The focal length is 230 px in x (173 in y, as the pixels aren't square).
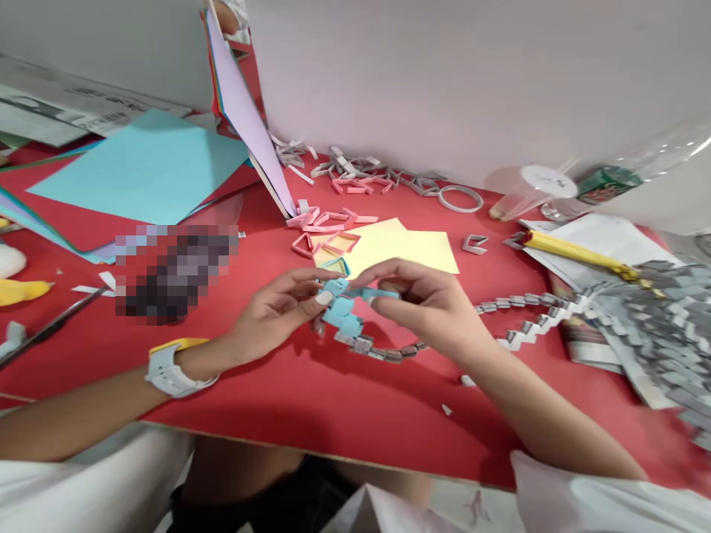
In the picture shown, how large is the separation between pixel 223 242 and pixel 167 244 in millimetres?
63

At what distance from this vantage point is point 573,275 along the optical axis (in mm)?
407

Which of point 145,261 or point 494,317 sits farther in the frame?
point 494,317

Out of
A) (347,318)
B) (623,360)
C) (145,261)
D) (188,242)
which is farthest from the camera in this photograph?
(623,360)

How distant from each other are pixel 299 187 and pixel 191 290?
0.945ft

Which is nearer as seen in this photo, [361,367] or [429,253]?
[361,367]

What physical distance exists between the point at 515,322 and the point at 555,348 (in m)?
0.067

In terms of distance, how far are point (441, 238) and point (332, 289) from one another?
0.288 metres

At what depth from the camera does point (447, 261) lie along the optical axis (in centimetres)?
39.1

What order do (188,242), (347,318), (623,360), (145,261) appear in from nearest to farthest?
(347,318) → (145,261) → (188,242) → (623,360)

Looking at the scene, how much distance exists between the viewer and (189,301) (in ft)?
0.905

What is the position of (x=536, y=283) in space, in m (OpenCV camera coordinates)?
(0.291, 0.038, 0.400)

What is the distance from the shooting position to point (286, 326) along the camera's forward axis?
186 mm

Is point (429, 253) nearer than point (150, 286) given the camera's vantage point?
No

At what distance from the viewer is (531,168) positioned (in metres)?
0.393

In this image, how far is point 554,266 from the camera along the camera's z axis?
0.406 meters

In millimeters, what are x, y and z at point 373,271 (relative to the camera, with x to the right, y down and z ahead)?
(14, 5, 181)

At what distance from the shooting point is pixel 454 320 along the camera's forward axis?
0.161m

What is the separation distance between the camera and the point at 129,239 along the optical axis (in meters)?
0.245

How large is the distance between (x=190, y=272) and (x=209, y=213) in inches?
5.52

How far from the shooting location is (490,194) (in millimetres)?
527

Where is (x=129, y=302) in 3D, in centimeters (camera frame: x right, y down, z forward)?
(-25.5, 5.4, 24.2)

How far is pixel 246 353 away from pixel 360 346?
95 mm
